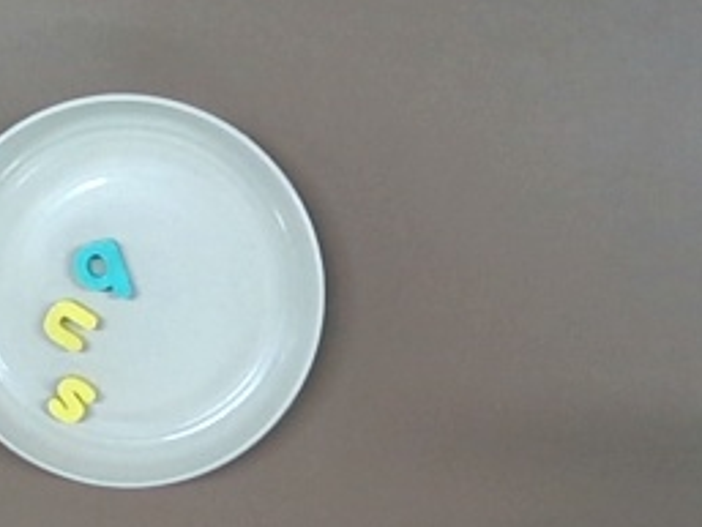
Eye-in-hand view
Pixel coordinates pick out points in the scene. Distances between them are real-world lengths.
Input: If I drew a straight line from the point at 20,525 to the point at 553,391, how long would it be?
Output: 296 mm.
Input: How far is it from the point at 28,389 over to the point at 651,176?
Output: 341 mm.
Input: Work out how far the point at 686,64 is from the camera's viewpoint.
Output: 565 mm.
